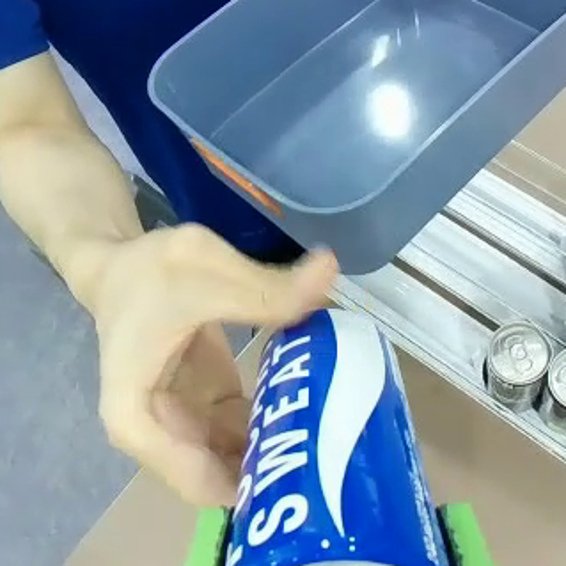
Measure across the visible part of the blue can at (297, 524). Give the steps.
Actual size: about 4.5 cm
Opposite edges: (226, 544), (426, 489)
Apparent size = sqrt((426 - 226)^2 + (544 - 489)^2) = 207 px
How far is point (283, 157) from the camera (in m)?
0.47
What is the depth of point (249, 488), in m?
0.14
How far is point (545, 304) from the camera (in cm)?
61.7
